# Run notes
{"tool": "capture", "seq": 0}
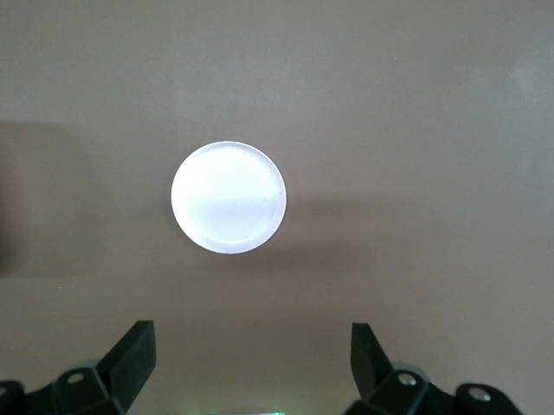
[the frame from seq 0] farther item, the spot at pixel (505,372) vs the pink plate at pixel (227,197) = The spot at pixel (505,372).
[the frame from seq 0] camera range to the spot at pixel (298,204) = 56.6 cm.
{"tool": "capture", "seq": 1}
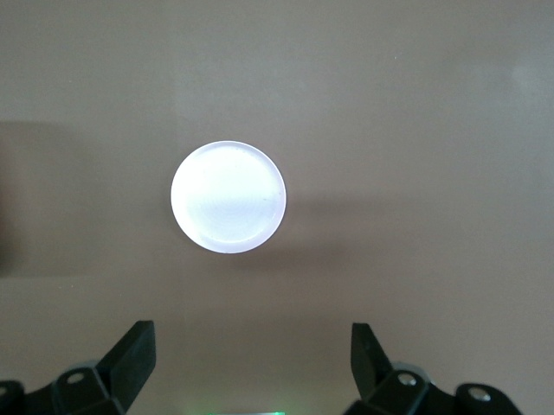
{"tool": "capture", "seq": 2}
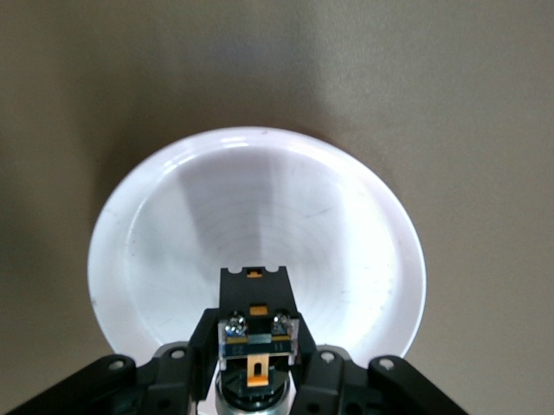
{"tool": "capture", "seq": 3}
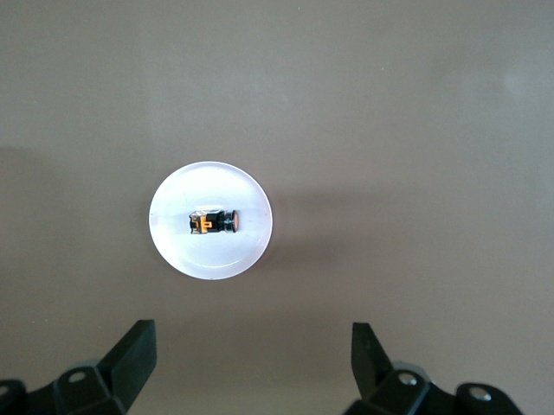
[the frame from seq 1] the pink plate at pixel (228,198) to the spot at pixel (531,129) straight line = 51.9 cm.
